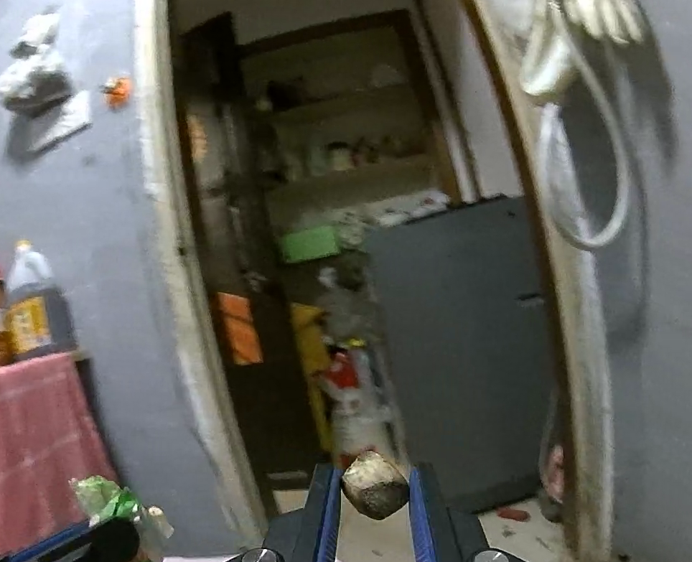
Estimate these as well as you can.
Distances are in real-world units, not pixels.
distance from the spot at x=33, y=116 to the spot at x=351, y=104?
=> 1.514 metres
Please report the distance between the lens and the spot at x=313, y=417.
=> 1.618 metres
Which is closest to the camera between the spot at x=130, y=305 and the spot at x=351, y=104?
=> the spot at x=130, y=305
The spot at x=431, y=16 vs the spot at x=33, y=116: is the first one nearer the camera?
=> no
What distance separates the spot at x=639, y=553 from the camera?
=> 0.678 metres
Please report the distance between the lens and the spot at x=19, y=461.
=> 0.487 metres
